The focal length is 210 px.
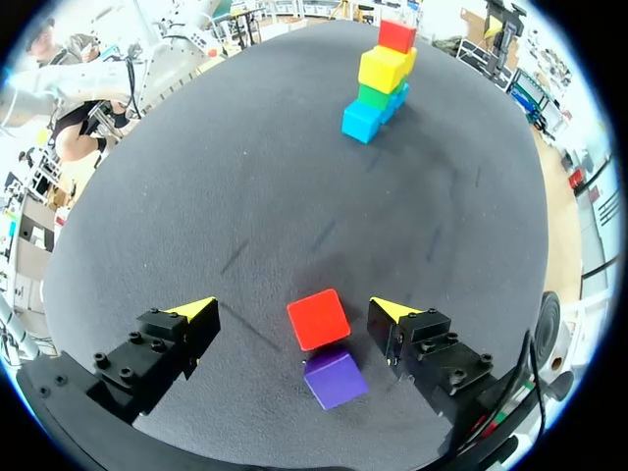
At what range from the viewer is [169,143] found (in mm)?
217

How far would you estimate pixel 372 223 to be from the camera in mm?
161

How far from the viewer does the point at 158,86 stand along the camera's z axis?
1.300ft

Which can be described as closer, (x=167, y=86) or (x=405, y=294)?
(x=405, y=294)

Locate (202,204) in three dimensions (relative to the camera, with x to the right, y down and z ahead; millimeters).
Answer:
(-91, -22, 178)

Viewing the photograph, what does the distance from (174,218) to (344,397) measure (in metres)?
0.20

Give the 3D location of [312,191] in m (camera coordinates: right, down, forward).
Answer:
(0.010, -0.031, 0.174)

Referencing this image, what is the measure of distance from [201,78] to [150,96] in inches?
11.40

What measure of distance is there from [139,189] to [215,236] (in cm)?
13.7

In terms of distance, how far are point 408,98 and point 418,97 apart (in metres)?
0.02

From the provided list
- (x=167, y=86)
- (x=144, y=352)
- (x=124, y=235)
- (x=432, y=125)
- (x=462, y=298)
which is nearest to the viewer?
(x=144, y=352)

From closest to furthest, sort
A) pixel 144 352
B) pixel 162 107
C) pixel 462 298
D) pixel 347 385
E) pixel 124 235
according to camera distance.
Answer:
pixel 144 352, pixel 347 385, pixel 462 298, pixel 124 235, pixel 162 107

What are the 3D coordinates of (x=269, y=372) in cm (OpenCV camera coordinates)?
(-2.3, 10.6, 12.4)

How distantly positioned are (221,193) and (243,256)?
2.57 inches

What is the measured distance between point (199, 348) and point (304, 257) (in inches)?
3.90

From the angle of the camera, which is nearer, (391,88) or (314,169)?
(391,88)

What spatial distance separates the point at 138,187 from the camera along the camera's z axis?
0.638 ft

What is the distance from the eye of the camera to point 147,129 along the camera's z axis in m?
0.24

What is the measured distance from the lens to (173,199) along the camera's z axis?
183mm

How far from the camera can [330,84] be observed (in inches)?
9.33

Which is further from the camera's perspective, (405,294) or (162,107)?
(162,107)

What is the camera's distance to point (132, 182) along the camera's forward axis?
0.656ft

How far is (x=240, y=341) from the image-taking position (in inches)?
5.25
